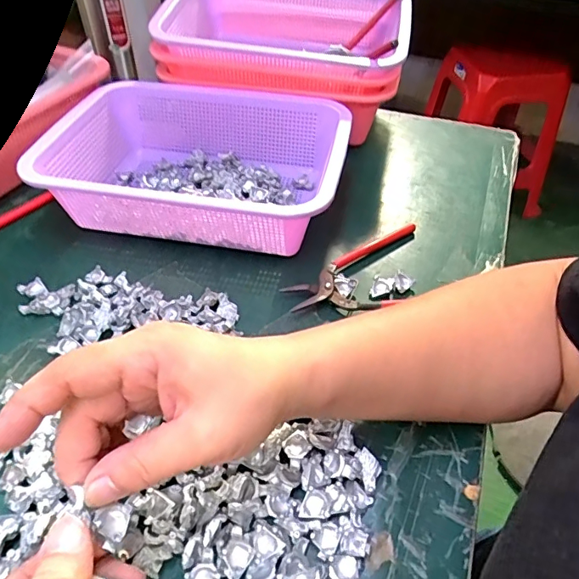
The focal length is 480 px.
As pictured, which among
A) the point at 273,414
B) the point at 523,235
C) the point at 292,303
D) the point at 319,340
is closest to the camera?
the point at 273,414

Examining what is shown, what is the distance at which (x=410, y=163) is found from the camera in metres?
0.528

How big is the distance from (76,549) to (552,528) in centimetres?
18.7

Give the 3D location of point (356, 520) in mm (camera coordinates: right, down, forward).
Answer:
(38, 130, 270)

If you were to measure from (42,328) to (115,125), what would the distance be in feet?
0.773

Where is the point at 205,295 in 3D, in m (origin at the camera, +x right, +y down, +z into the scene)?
(-0.068, 0.005, 0.389)

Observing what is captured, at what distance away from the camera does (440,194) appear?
496 mm

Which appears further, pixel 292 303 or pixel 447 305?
pixel 292 303

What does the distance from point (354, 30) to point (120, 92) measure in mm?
295

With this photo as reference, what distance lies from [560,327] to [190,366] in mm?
217

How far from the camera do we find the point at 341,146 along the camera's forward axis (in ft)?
1.326

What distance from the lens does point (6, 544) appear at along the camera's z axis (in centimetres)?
25.9

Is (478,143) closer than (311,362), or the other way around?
(311,362)

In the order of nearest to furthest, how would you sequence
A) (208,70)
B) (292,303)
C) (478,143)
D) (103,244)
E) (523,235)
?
(292,303) → (103,244) → (208,70) → (478,143) → (523,235)

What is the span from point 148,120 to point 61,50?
0.159 metres

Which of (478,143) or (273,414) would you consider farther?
(478,143)

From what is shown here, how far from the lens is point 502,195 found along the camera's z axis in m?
0.492

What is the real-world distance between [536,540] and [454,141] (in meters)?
0.479

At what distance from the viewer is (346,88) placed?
48.0 cm

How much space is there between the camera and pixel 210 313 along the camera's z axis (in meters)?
0.373

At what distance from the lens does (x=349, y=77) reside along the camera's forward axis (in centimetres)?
46.8

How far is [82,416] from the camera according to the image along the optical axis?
8.22 inches

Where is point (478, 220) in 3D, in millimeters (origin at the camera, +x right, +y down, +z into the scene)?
(184, -67, 468)
